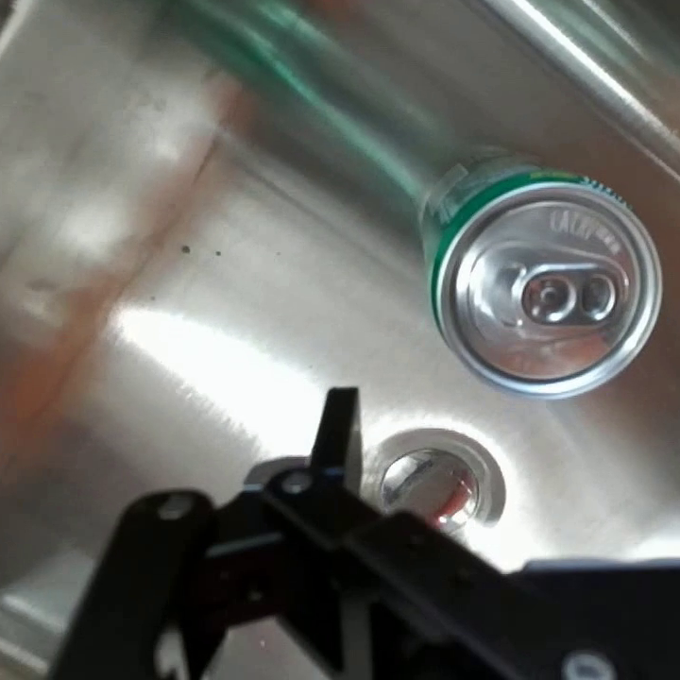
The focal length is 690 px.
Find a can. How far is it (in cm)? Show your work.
Location: (537, 244)
Endpoints: (502, 387), (566, 171)
Size in the image = sqrt((566 - 502)**2 + (387 - 171)**2) = 225 px
True size ~ 5.3 cm
Depth = focal length * true size / size in the image = 690 * 5.3 / 225 = 16.3 cm
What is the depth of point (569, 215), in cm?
15.3
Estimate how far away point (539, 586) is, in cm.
9.2
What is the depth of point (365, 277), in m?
0.242
